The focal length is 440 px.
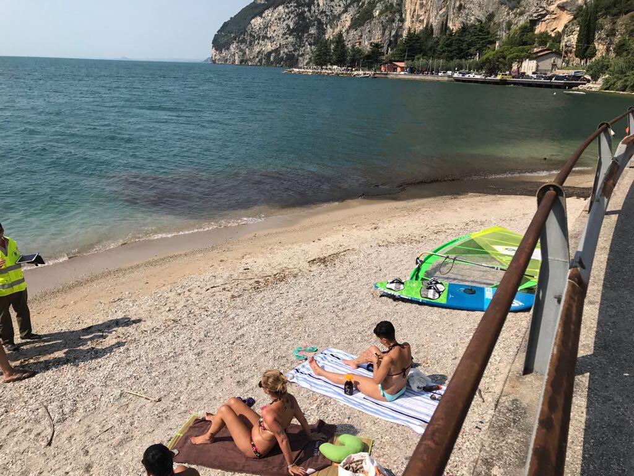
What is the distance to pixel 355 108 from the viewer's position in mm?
58781

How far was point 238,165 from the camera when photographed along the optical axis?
26.5 meters

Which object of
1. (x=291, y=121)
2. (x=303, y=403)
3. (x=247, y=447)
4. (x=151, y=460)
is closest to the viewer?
(x=151, y=460)

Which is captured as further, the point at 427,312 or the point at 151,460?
the point at 427,312

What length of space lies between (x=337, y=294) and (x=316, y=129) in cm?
3194

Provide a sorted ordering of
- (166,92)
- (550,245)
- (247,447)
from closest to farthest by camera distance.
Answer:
1. (550,245)
2. (247,447)
3. (166,92)

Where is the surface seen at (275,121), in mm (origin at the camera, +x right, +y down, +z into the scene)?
(-4301, -11947, 45031)

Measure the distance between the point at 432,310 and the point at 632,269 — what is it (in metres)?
3.45

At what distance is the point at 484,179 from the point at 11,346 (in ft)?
73.5

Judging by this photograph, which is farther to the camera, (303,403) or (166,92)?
(166,92)

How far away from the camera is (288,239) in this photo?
1505 cm

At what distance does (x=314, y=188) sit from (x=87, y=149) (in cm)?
1769

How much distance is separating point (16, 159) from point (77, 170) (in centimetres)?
508

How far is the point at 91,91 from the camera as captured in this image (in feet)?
242

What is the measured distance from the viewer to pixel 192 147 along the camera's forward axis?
3114 cm

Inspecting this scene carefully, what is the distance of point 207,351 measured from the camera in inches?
309

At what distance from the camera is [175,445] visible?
5.58 meters

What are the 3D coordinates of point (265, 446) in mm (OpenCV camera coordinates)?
(-616, 2515, 5281)

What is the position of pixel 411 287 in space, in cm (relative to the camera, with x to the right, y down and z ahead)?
(199, 104, 920)

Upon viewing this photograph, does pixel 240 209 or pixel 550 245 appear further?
pixel 240 209

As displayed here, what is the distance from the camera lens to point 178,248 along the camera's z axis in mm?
14594

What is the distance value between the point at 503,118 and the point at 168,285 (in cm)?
4840

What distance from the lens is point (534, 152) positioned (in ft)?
101
